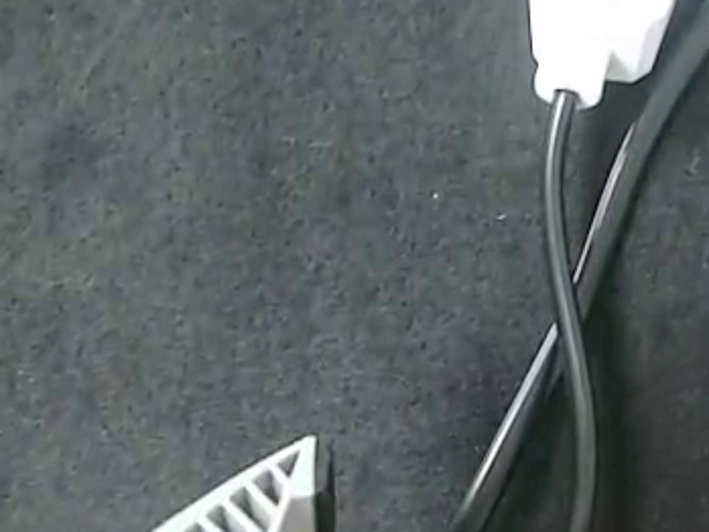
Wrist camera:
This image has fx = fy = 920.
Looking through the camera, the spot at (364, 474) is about 15 cm away.
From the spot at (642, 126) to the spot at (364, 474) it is 7 cm.
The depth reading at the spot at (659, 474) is 14 cm.
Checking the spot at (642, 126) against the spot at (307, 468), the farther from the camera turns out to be the spot at (642, 126).
